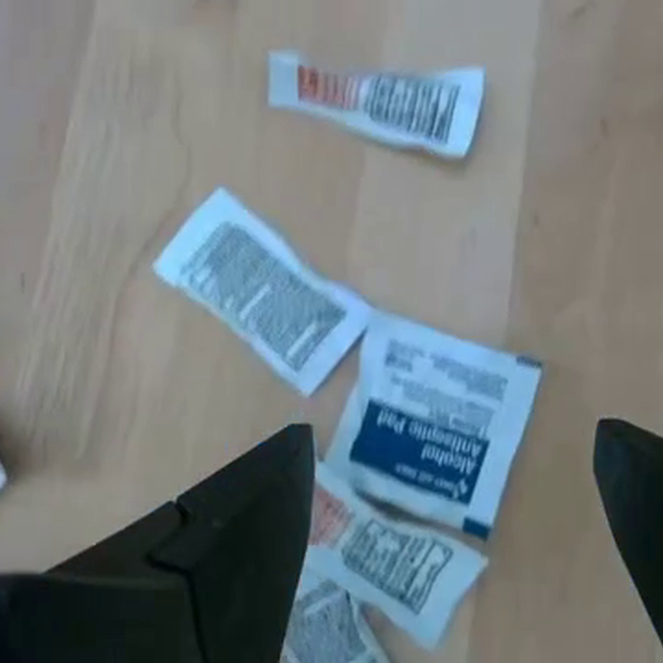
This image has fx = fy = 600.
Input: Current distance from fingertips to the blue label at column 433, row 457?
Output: roughly 5.2cm
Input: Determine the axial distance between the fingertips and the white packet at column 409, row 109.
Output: roughly 9.0cm
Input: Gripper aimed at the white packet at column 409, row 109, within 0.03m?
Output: nope
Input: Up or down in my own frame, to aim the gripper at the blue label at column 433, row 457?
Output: down
